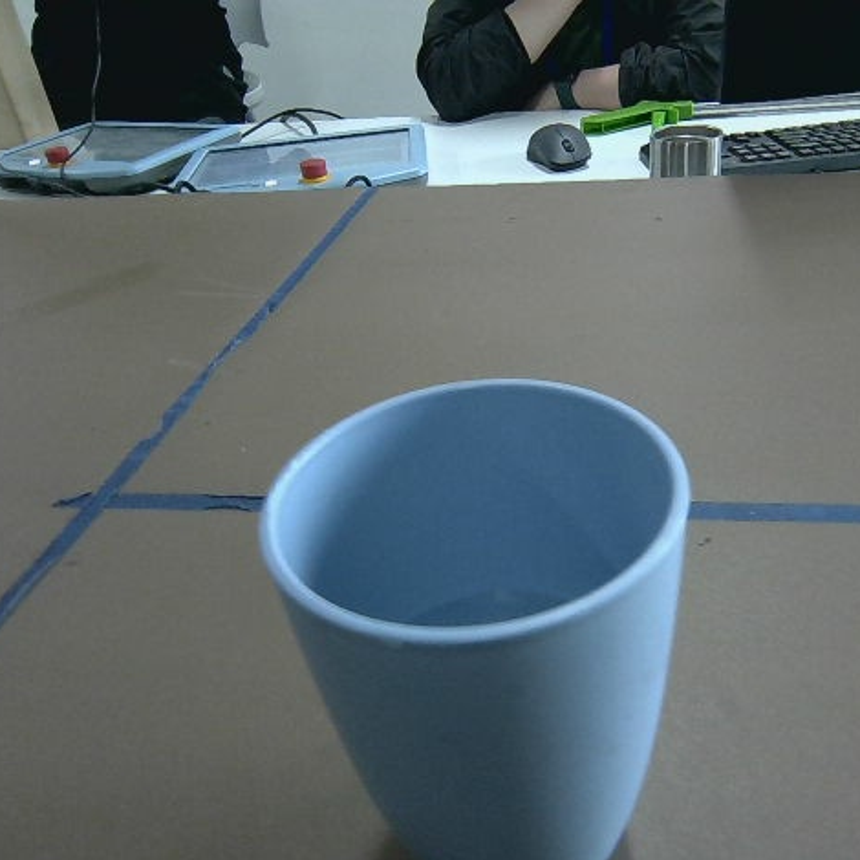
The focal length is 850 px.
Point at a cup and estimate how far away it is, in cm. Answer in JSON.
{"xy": [476, 540], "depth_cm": 19.9}
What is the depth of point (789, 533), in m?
0.299
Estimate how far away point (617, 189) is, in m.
0.635
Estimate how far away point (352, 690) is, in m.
0.145
